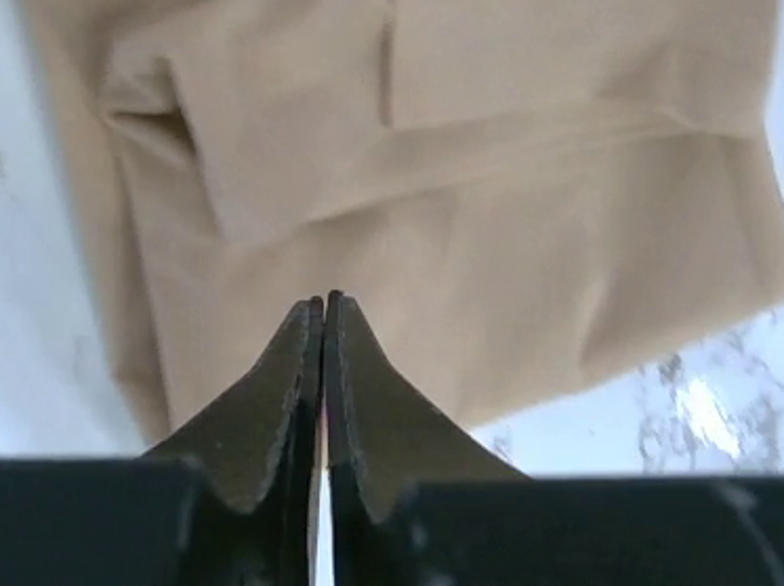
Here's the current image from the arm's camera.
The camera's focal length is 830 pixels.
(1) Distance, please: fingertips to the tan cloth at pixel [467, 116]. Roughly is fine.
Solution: Around 12 cm
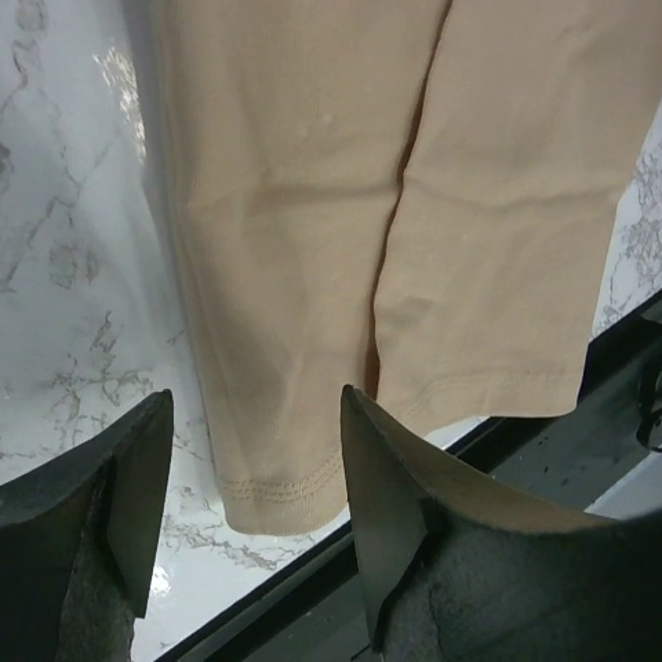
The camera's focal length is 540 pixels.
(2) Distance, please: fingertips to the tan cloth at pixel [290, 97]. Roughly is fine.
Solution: Around 8 cm
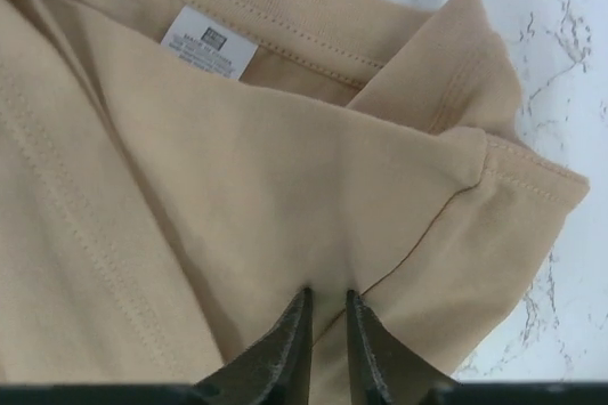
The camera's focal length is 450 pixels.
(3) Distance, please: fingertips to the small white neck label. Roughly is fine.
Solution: Around 9 cm
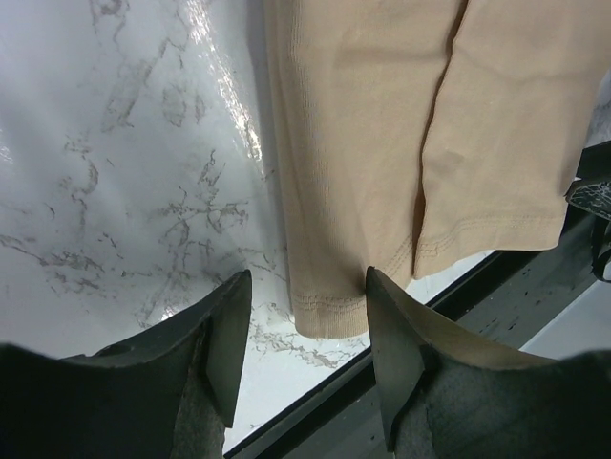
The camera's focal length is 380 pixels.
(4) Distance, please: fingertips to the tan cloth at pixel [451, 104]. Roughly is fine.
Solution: Around 9 cm
